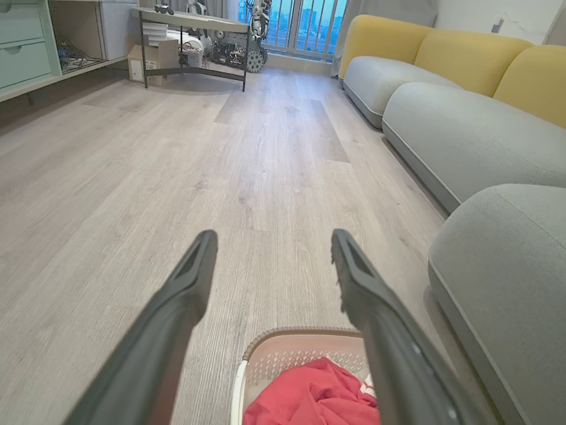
i need the depth for the basket at (283,349)
No need to be exact. Say it as you would aloud. forty-eight centimetres
i need the depth for pixel (143,244)
No need to be exact. Say it as you would aloud. seventy-eight centimetres
i need the depth for pixel (247,408)
No need to be exact. Say it as you would aloud. forty-two centimetres
i need the depth for pixel (210,53)
No need to be exact. Say it as you would aloud. three hundred nine centimetres
i need the depth for pixel (90,162)
No need to be exact. Say it as you would aloud. one hundred seven centimetres
i need the depth for pixel (21,57)
No need to be exact. Say it as you would aloud. one hundred ten centimetres
Between pixel (45,28) and pixel (525,79), which is at greater depth? pixel (525,79)
